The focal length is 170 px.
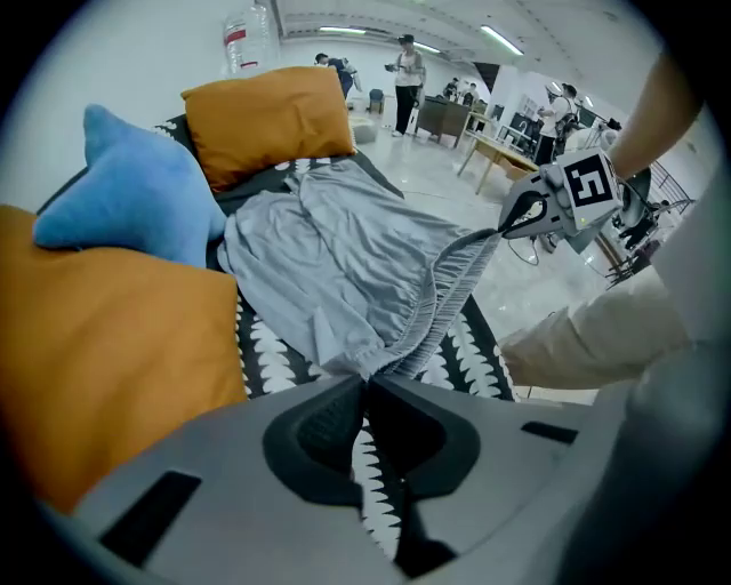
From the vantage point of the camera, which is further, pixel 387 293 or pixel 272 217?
pixel 272 217

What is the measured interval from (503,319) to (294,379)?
104.0 cm

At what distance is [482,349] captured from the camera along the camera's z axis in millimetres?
221

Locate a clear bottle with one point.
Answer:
(238, 40)

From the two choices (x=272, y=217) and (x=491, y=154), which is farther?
(x=491, y=154)

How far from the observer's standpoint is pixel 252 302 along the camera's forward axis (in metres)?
0.222

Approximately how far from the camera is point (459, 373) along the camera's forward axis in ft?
0.662

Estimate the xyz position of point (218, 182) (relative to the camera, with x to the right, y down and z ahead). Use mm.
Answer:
(-434, -316, 375)

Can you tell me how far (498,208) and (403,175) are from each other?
0.968m

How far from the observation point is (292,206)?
0.352m

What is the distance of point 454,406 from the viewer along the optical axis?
62mm

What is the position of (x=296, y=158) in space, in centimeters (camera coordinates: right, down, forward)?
(-22.3, -42.6, 46.7)

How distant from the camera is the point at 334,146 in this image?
0.505 meters

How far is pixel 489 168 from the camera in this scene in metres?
1.211

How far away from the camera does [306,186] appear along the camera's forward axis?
0.395 m

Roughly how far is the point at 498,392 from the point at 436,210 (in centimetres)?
123.3

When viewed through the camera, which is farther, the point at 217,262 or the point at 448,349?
the point at 217,262

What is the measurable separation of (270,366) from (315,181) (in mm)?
448
